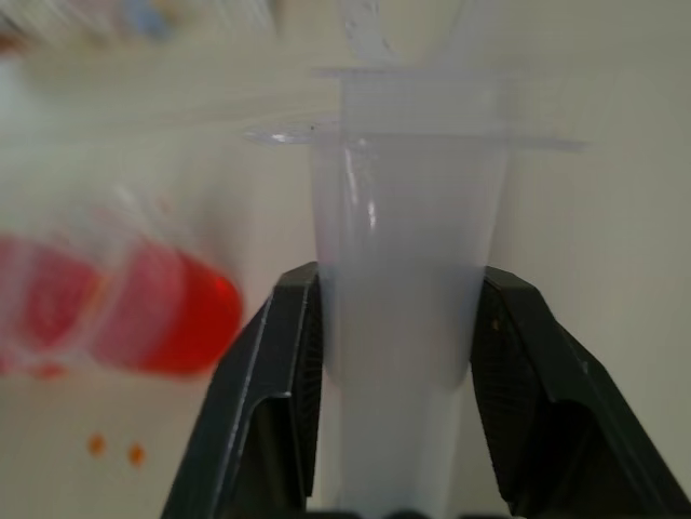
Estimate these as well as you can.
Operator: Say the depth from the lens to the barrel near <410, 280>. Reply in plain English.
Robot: Close to 7.8 cm.
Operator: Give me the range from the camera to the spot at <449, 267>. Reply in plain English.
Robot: The depth is 7.8 cm.
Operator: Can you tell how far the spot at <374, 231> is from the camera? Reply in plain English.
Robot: Roughly 7.8 cm.
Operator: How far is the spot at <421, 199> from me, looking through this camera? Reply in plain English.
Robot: About 7.9 cm.
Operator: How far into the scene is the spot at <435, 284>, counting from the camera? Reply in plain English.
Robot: I'd say 7.9 cm.
